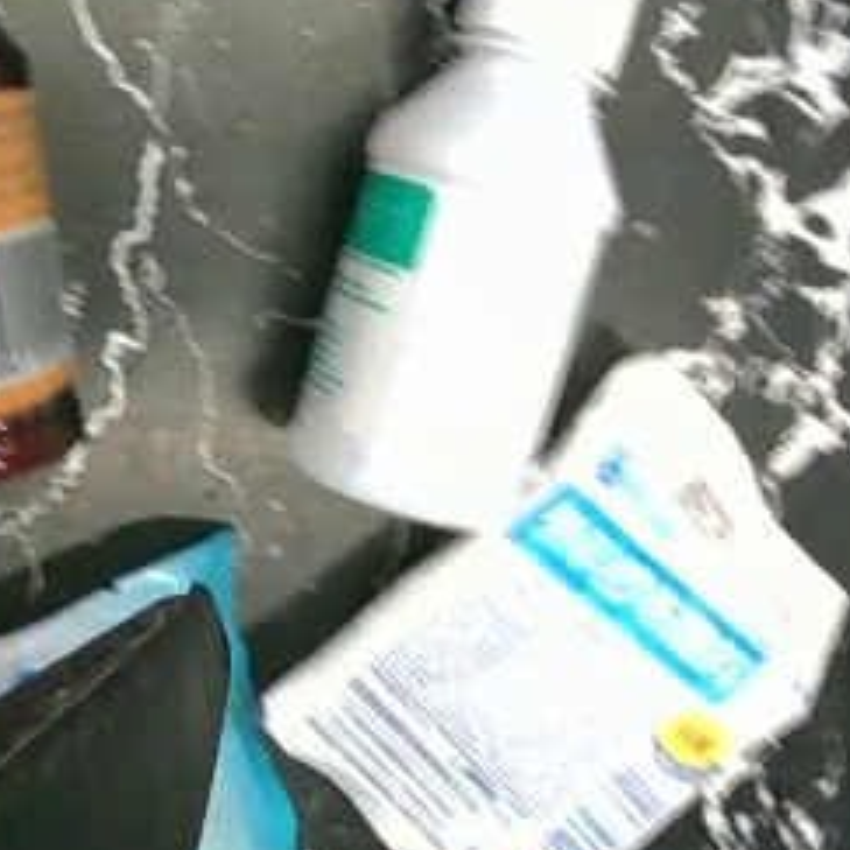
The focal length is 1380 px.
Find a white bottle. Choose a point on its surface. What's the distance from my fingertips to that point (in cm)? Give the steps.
Where the fingertips would meet: pixel (525, 639), depth ≈ 14.9 cm
White bottle: pixel (484, 225), depth ≈ 23.0 cm
Forward = object depth - fingertip depth = 23.0 - 14.9 = 8.1 cm
Right of the fingertips ≈ -0.8 cm
Down from the fingertips ≈ -5.9 cm
Straight-line distance = √(forward² + right² + down²) = √(8.1² + (-0.8)² + (-5.9)²) = 10.1 cm
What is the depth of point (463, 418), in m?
0.24
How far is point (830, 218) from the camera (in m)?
0.30
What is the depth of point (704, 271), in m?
0.29
